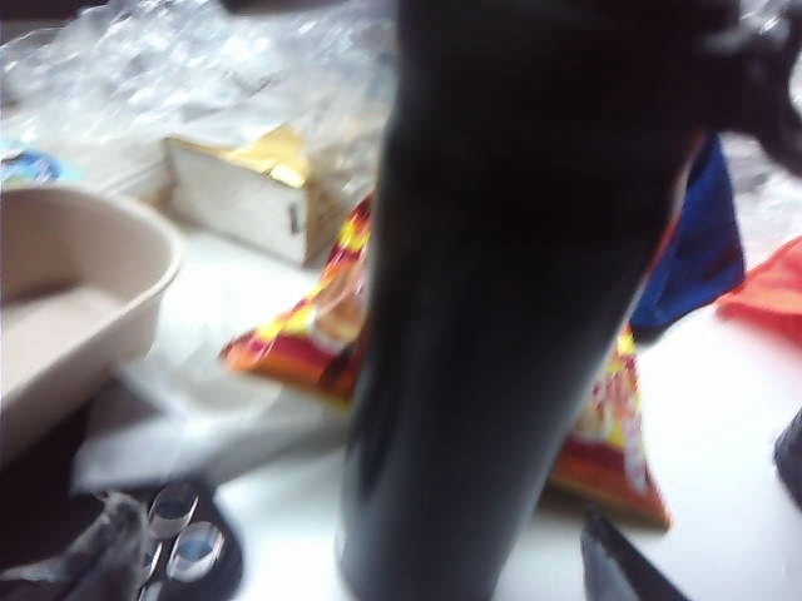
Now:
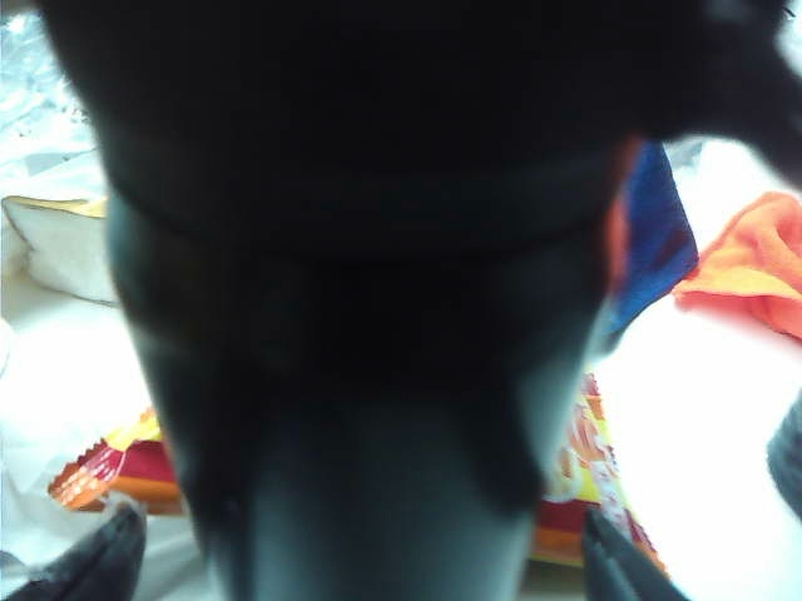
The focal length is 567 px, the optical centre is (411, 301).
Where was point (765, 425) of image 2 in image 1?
[778, 424]
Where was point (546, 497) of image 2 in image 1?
[581, 433]
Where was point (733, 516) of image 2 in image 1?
[736, 488]
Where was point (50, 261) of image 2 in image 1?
[194, 194]
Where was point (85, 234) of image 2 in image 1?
[228, 176]
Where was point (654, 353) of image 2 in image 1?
[690, 351]
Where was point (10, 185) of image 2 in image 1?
[166, 129]
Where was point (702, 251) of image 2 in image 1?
[750, 270]
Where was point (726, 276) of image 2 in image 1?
[768, 294]
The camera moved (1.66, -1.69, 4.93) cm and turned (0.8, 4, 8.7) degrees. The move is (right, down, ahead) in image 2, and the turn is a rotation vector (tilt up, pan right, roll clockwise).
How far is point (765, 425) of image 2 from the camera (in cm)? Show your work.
In image 1: (778, 424)
Lens distortion: small
Without the rotation = (778, 424) rotated by (-0.8, -4, -8.7) degrees = (739, 375)
Parallax in y = 375 - 425 = -50 px
Pixels from centre = 375 - 301 = 74 px
Depth = (focal length · move down - pixels from centre · move ahead) / parallax = (567 · (-1.69) - 74 · 4.93) / (-50) = (-958.23 - 364.82) / (-50) = -1323.05 / (-50) = 26.5 cm
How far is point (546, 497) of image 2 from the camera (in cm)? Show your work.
In image 1: (581, 433)
Lens distortion: small
Without the rotation = (581, 433) rotated by (-0.8, -4, -8.7) degrees = (557, 415)
Parallax in y = 415 - 497 = -82 px
Pixels from centre = 415 - 301 = 114 px
Depth = (focal length · move down - pixels from centre · move ahead) / parallax = (567 · (-1.69) - 114 · 4.93) / (-82) = (-958.23 - 562.02) / (-82) = -1520.25 / (-82) = 18.5 cm
